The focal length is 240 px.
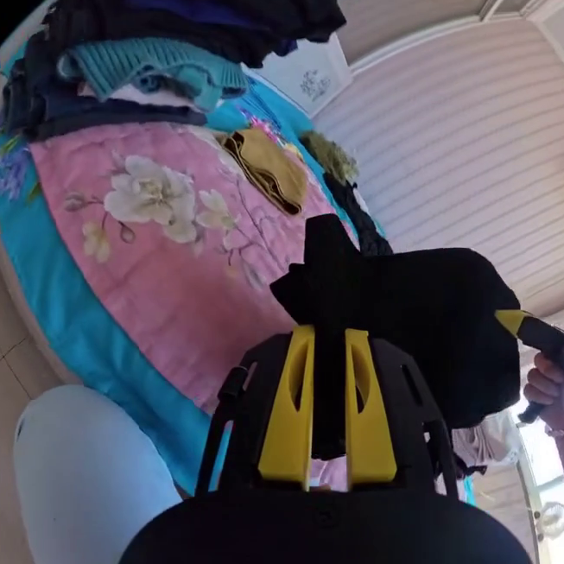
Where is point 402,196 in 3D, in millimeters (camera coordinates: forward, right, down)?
(1910, 1011, -788)

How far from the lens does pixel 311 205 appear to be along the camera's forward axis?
28.62 inches

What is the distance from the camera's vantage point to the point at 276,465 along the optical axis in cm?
5.5

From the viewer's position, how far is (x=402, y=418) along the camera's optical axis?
0.063m

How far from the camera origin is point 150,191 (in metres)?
0.280

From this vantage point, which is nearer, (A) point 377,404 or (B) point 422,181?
(A) point 377,404

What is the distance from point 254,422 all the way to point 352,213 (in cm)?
120.2

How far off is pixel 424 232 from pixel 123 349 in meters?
2.309

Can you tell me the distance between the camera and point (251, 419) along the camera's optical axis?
2.79 inches

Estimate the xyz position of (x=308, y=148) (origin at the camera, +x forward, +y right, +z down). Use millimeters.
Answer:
(1247, 115, -731)

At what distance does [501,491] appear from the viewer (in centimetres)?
85.1

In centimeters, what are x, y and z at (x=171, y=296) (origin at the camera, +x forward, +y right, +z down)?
(25.0, -11.8, 1.2)

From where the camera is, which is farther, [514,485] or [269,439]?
[514,485]

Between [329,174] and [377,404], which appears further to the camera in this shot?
[329,174]

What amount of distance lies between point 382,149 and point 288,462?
227.8cm

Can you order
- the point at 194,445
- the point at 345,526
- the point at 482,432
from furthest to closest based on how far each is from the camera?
the point at 482,432 > the point at 194,445 > the point at 345,526

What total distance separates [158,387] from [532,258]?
9.453ft

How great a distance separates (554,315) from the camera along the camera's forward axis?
1568 mm

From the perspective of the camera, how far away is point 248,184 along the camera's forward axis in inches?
19.56

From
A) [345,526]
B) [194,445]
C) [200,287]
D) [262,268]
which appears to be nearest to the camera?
[345,526]

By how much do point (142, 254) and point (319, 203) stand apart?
64.8cm

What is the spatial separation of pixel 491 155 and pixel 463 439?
219.2 cm

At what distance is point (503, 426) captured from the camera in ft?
1.863
